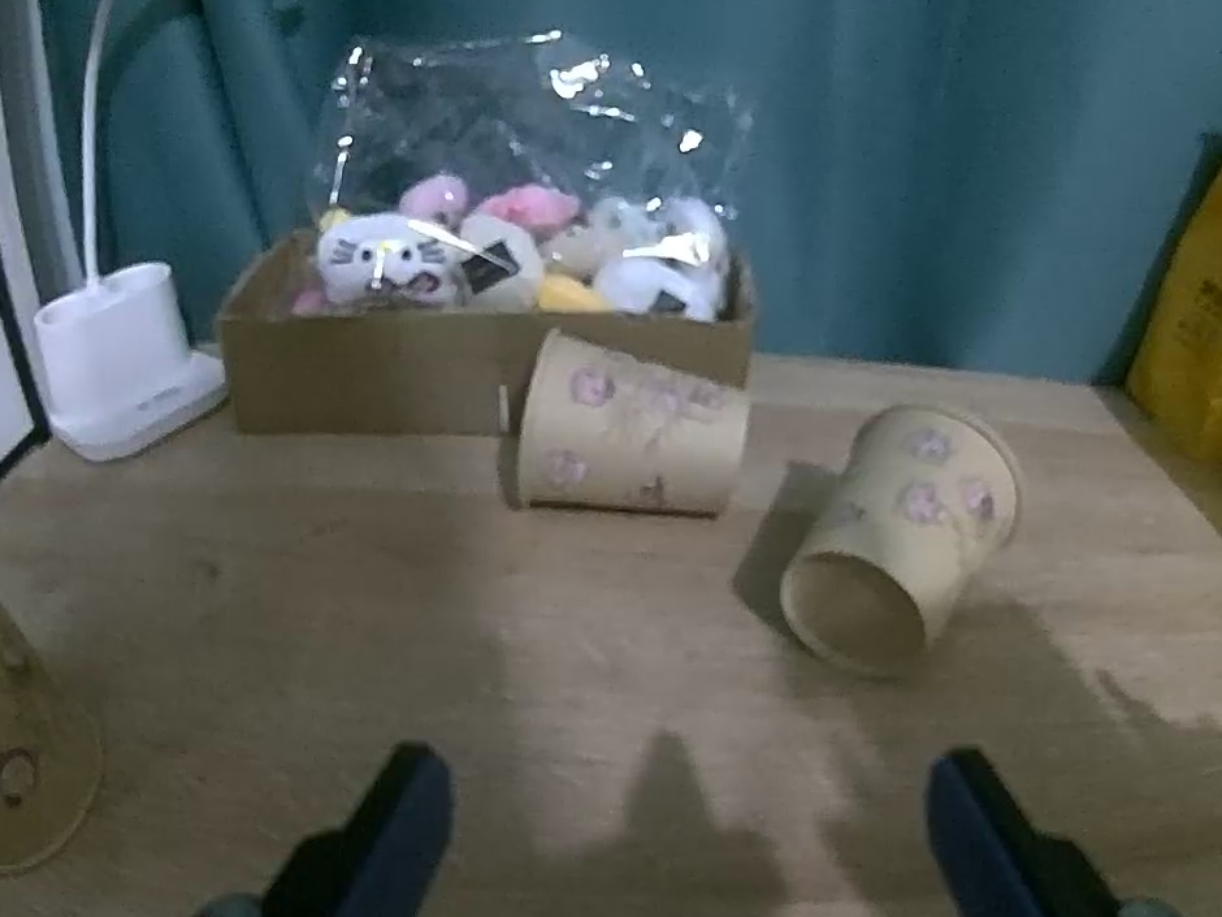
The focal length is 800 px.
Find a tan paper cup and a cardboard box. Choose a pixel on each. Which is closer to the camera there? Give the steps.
Tan paper cup: pixel (928, 494), depth ≈ 25.0 cm
Cardboard box: pixel (401, 371), depth ≈ 34.1 cm
Compare the depths: 25.0 < 34.1
Closer: tan paper cup
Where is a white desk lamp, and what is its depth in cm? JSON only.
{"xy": [126, 376], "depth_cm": 35.3}
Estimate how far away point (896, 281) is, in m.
0.453
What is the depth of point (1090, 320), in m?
0.446
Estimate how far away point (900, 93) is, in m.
0.380
